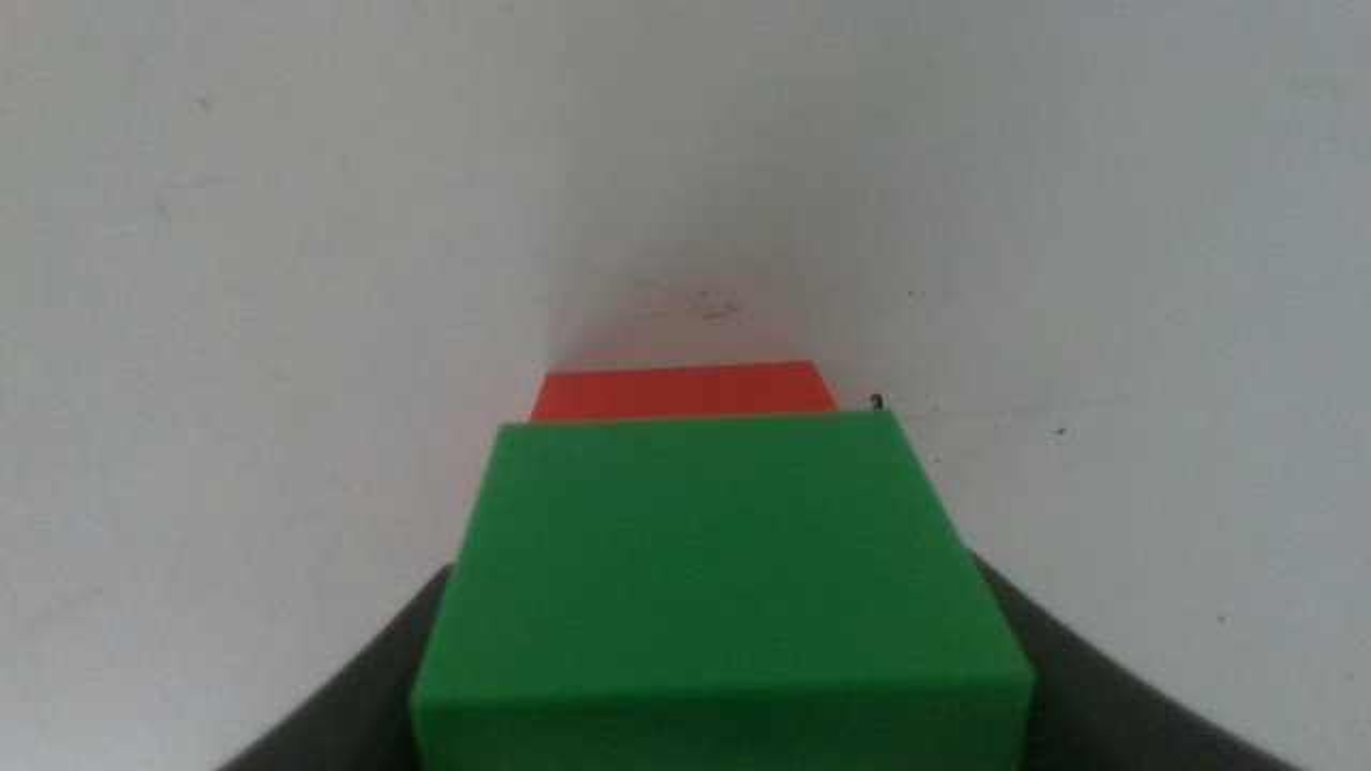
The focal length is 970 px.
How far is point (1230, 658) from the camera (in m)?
0.185
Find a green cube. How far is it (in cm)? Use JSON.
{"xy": [720, 611], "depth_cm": 9.2}
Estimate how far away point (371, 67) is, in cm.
15.0
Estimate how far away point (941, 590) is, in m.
0.099
